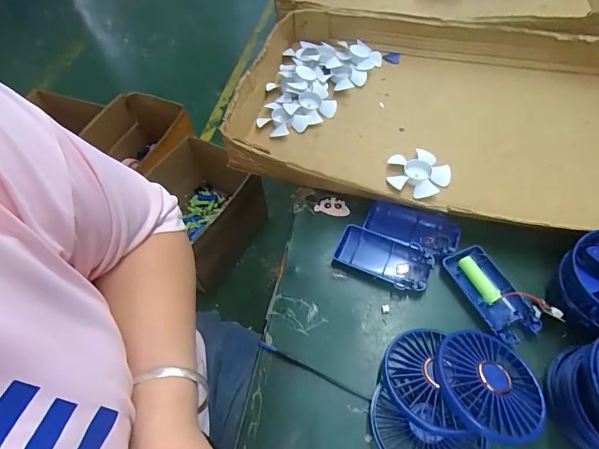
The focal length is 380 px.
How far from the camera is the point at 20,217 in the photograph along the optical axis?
0.213 m

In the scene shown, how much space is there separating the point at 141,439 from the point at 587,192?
48.6 cm

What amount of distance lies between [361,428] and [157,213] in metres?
0.252

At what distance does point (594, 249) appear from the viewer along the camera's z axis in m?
0.345

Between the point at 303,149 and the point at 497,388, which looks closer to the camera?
the point at 497,388

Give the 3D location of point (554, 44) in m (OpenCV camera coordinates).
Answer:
(0.347, -0.245, 0.523)

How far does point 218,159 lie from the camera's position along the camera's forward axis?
1.231 metres

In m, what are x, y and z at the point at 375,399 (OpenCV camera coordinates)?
(0.062, 0.143, 0.314)

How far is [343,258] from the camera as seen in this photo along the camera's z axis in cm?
40.0

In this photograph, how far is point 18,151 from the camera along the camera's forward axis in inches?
8.45

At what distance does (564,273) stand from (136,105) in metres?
1.314

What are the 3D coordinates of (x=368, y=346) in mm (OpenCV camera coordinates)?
(63, 111, 349)

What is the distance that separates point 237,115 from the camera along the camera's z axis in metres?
0.516

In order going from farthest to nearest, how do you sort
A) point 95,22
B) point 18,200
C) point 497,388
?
point 95,22 → point 497,388 → point 18,200

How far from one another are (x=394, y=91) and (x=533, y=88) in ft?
0.613

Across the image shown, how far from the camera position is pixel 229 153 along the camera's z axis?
460mm

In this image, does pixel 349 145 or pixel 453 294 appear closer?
pixel 453 294

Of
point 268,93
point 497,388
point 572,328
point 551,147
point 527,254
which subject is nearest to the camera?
point 497,388

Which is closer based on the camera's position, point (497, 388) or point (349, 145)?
point (497, 388)

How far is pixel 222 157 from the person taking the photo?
1225 millimetres

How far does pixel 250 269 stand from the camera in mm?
1228

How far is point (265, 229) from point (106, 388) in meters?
1.091

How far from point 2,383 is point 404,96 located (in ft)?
1.717
